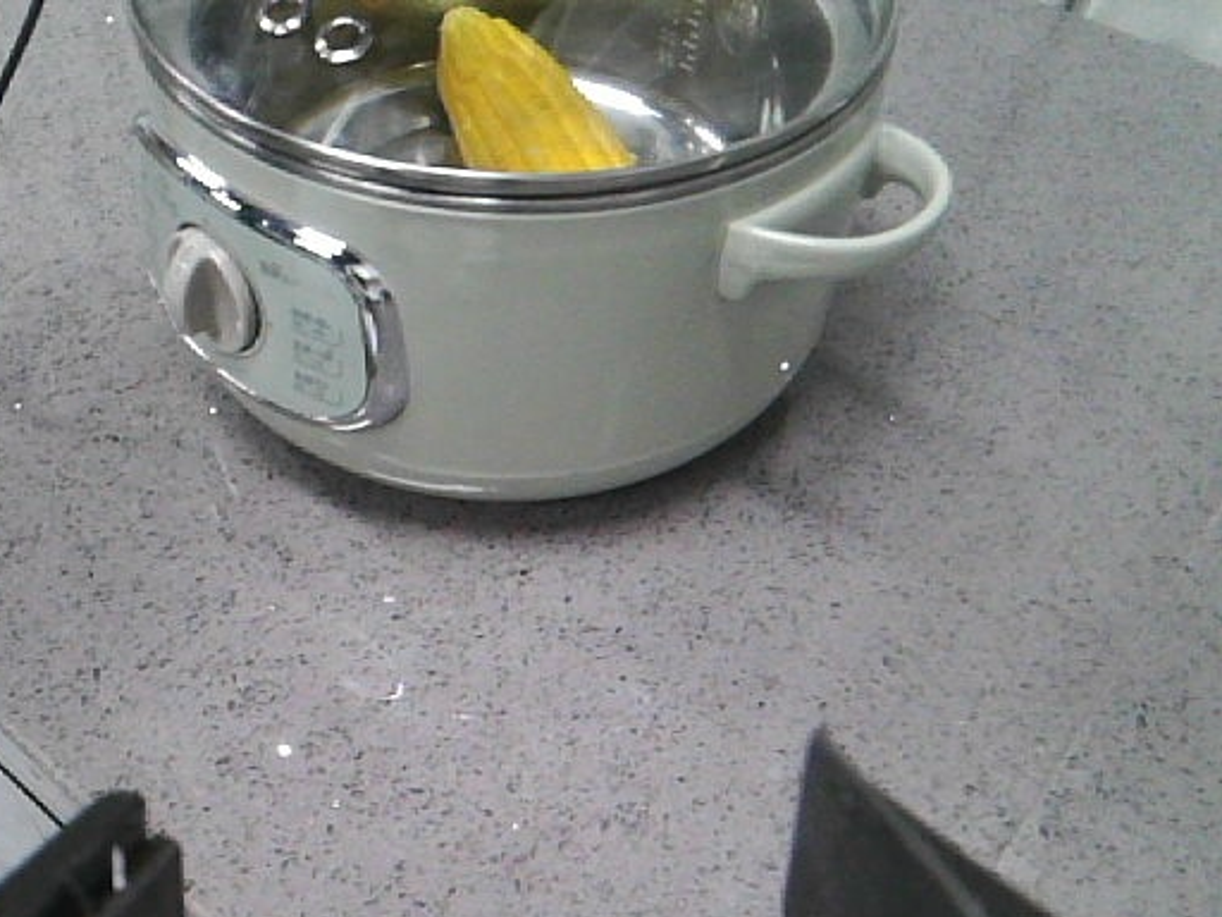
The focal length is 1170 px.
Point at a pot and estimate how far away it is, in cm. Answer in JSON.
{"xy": [459, 333], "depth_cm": 33.0}
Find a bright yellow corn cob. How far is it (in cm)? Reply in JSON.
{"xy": [519, 113], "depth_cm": 40.5}
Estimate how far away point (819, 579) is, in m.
0.398
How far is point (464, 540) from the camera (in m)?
0.406
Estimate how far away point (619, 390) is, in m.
0.352
